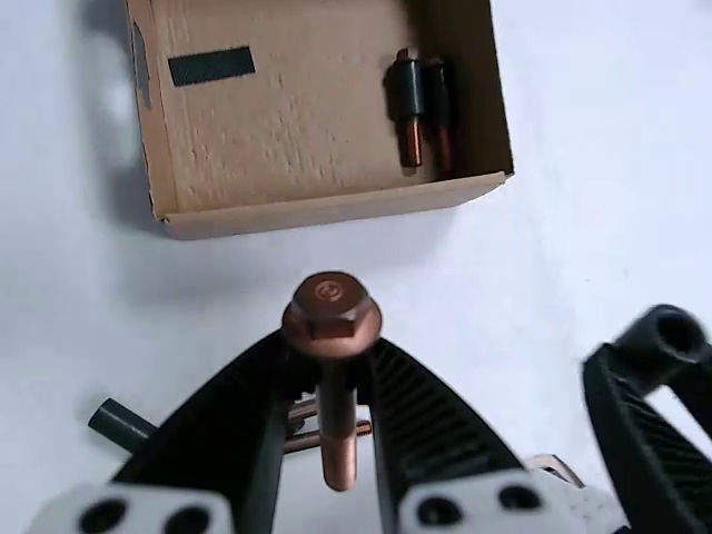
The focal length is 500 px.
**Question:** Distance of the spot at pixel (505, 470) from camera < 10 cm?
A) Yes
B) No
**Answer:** A)

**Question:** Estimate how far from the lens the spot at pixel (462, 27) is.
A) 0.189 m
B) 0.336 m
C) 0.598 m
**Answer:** B)

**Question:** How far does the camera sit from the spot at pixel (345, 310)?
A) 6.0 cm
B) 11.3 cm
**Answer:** B)

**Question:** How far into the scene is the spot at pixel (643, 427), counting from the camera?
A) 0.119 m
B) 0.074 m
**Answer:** A)

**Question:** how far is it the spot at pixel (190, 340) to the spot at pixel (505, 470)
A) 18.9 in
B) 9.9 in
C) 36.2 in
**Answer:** B)

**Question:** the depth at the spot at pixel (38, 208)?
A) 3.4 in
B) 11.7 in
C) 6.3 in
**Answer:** B)

